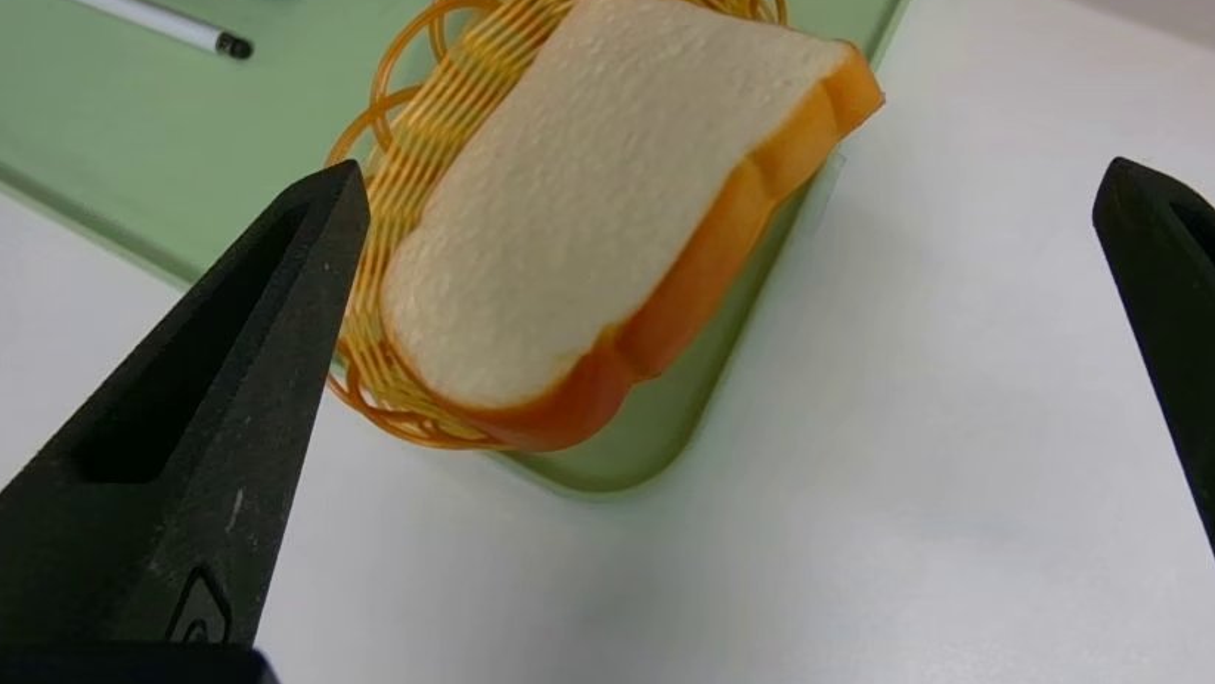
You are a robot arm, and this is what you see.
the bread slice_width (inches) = 5.0
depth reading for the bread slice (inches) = 9.9
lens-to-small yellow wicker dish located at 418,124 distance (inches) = 11.7
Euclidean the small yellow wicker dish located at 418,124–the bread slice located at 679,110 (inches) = 3.6
